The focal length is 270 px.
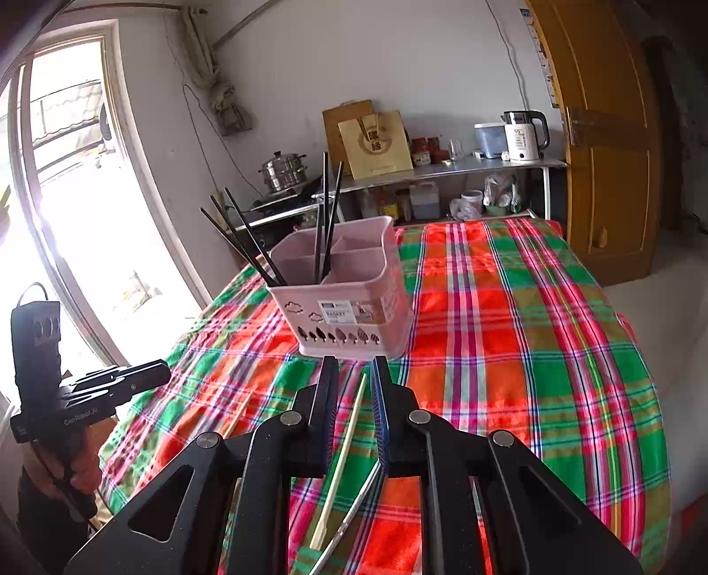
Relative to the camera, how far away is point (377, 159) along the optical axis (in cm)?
123.6

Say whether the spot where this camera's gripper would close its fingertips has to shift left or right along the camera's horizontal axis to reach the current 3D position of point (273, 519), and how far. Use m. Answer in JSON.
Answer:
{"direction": "left", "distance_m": 0.017}

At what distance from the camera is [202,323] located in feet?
1.714

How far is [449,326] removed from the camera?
0.323 m

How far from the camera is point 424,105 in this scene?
121.4 centimetres

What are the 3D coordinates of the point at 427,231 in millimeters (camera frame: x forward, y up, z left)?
(577, 145, -167)

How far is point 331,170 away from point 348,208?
0.382 metres

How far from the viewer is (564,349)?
0.230 m

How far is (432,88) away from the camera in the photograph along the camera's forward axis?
3.729 feet

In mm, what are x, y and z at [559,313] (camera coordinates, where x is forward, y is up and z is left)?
(273, -21, -265)

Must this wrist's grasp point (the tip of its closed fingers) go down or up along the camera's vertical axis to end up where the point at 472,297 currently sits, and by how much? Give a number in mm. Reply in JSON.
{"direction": "up", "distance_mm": 36}

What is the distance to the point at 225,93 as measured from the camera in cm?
125.0

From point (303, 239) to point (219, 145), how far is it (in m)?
1.543

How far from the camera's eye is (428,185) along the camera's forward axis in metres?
1.360

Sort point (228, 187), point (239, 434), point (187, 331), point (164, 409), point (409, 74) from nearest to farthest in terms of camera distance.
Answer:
point (239, 434)
point (164, 409)
point (187, 331)
point (409, 74)
point (228, 187)

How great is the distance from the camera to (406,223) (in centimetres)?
152.5

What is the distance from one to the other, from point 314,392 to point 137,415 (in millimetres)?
460

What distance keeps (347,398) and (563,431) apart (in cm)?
22.6

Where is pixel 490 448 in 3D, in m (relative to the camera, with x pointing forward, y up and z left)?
(0.061, -0.043, -0.039)

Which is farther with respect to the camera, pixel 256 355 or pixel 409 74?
pixel 409 74

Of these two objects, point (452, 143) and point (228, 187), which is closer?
point (452, 143)

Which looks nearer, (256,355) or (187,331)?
(256,355)

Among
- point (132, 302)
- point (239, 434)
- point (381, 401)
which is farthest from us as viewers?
point (132, 302)

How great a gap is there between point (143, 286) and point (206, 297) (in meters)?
2.924

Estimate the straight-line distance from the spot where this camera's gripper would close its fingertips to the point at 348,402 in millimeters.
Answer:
168

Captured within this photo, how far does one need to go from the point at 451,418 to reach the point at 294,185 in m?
1.413

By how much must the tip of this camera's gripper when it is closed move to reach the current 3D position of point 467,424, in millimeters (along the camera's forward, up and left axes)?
(84, -80, -105)
